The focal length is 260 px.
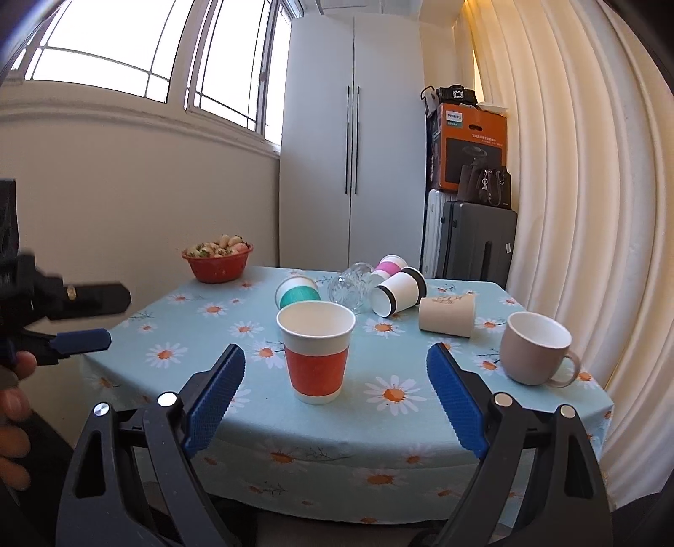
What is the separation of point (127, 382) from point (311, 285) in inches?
12.46

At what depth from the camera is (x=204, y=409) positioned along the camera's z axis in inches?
2.80

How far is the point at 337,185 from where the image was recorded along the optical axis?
1.678 metres

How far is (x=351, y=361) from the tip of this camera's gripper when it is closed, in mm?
208

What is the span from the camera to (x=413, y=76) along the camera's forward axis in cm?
133.1

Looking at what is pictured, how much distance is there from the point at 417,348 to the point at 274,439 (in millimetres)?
232

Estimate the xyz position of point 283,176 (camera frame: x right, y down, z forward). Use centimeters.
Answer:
(-35.7, -73.3, 170.1)

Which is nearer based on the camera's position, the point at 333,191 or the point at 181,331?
the point at 181,331

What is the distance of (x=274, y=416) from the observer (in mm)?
228

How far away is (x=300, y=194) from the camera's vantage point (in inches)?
68.15

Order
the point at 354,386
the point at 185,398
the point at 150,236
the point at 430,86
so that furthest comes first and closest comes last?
the point at 430,86 → the point at 150,236 → the point at 354,386 → the point at 185,398

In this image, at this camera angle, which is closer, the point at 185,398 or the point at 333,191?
the point at 185,398

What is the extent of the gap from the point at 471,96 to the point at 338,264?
57.86 inches

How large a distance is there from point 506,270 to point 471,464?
128.4cm

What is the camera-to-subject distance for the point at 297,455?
0.694 ft

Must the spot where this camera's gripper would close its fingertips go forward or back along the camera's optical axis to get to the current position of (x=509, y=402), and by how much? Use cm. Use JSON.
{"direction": "back", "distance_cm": 6.5}

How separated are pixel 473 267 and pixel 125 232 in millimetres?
1491

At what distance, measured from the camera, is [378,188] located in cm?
164.4

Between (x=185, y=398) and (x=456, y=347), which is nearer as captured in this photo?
(x=185, y=398)

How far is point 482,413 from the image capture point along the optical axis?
6.5 centimetres

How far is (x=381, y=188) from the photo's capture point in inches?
64.66

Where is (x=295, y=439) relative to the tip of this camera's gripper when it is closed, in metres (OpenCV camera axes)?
(-0.037, 0.113, 0.078)

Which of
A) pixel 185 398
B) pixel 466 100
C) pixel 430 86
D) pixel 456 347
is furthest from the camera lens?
pixel 430 86

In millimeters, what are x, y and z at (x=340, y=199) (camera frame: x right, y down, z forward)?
(42, -547, 1706)

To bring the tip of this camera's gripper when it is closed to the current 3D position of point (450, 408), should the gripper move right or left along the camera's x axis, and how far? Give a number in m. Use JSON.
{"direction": "right", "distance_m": 0.045}

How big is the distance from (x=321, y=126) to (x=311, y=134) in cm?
8.8

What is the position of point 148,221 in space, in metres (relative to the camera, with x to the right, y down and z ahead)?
(-0.615, -0.196, 0.682)
